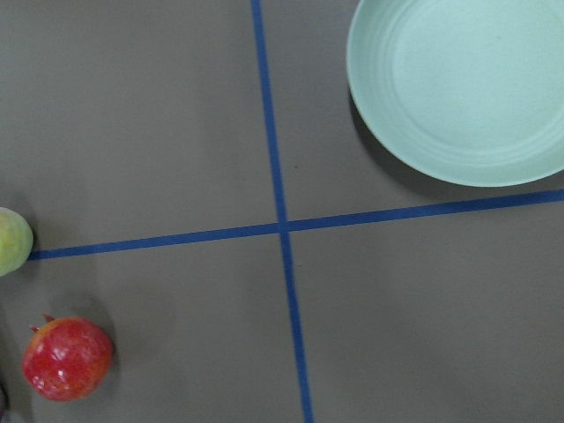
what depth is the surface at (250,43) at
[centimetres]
41.7

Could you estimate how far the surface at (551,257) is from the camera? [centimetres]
35.1

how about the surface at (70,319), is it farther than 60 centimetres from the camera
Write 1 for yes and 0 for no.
0

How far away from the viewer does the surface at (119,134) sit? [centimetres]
44.7

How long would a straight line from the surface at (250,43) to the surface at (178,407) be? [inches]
15.1

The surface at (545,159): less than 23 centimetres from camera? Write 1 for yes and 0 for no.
0

